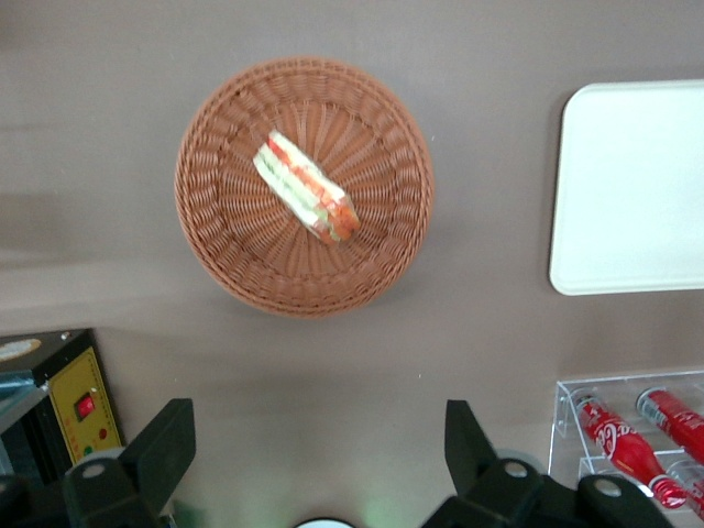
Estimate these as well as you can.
lens-to-point at column 117, row 47 distance (millimetres): 483
the point at column 75, row 116 depth from viewpoint (millimetres): 502
camera depth of the point at column 41, row 103 (millimetres): 497
range to the point at column 349, row 84 (millimetres): 463
the point at column 252, row 344 depth value (millimetres): 594
camera depth of the point at column 66, row 441 (millimetres): 513
the point at column 673, row 185 camera range (millimetres): 548
